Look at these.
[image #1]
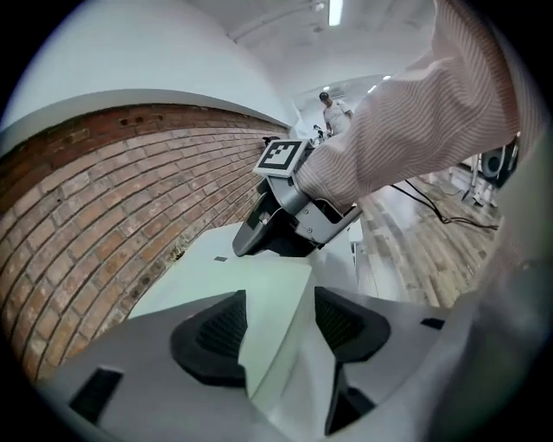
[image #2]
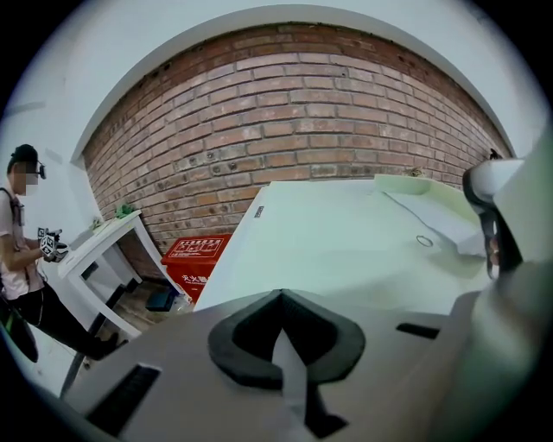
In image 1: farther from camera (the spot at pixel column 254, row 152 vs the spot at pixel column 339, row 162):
the spot at pixel column 254, row 152
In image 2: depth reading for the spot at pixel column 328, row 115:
38.9 centimeters
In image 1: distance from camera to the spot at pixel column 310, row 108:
356.4 centimeters
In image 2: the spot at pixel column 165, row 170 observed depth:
48.7 centimeters
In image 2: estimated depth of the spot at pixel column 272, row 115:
39.9 centimeters
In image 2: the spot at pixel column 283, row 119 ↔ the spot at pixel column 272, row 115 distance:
4.0 centimeters
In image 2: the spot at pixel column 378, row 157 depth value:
44.3 centimeters
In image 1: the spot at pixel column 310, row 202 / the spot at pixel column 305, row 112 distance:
519.2 centimeters
